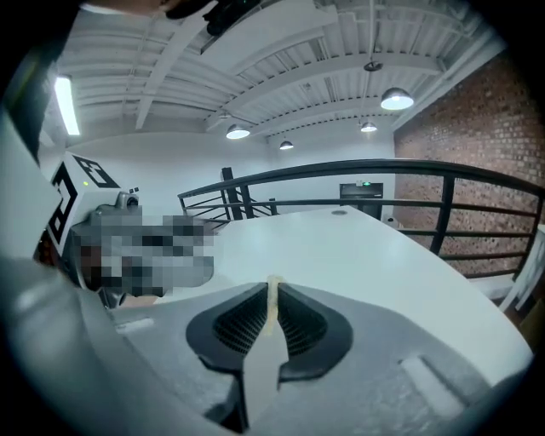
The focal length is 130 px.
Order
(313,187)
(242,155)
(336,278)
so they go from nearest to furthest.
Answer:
(336,278)
(242,155)
(313,187)

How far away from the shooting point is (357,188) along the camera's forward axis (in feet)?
16.796

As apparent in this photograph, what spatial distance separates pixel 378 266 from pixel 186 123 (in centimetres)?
451.7

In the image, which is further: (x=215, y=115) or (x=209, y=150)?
(x=209, y=150)

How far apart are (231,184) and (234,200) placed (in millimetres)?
1677

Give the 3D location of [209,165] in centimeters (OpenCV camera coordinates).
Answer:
(-194.3, -161.5, 358.1)

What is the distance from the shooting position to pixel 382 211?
4834mm

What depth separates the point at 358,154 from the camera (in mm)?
4303

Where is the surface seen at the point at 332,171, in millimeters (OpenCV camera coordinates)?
(344, -265, 674)

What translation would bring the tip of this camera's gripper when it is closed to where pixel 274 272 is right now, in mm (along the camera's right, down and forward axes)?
(12, 58, 145)

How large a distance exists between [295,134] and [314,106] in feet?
6.383

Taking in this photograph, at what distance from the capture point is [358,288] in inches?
6.75

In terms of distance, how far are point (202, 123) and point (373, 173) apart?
448.7 cm

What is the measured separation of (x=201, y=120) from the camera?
3.034m

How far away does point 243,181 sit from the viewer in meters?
1.010

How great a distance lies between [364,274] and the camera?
194 mm

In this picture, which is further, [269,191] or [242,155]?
[269,191]

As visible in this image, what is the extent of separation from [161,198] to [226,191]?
180.1 cm

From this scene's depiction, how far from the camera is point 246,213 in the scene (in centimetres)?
113.0

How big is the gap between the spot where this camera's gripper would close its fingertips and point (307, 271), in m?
0.160

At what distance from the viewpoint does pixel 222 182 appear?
1.124 m

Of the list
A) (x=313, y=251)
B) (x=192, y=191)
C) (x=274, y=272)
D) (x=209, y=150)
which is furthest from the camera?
(x=209, y=150)

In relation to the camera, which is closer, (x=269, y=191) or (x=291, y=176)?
(x=291, y=176)

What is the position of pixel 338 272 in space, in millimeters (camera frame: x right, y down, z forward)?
(124, 103, 215)

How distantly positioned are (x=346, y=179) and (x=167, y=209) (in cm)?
653.5

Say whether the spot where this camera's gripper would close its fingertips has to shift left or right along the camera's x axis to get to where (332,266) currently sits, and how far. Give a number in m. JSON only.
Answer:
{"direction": "right", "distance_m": 0.127}

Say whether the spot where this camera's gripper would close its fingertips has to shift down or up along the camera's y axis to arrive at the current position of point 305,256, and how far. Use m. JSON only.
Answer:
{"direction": "down", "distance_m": 0.036}
